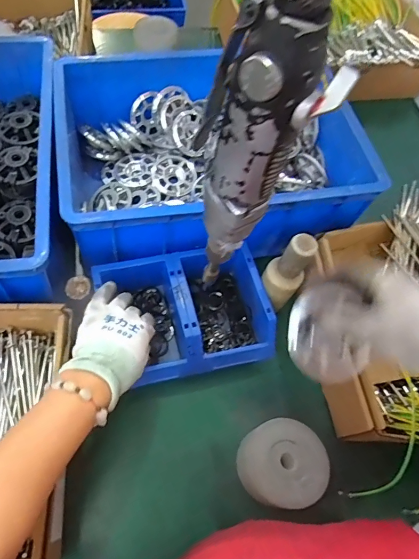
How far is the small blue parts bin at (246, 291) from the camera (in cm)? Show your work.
Edge pixels: (202, 250), (228, 366)
True span ≈ 16.2 cm
Span in the image = √((228 - 202)² + (366 - 250)²) = 119 px
Focal length ≈ 390 px
Depth = focal length · true span / span in the image = 390 · 16.2 / 119 = 53.1 cm
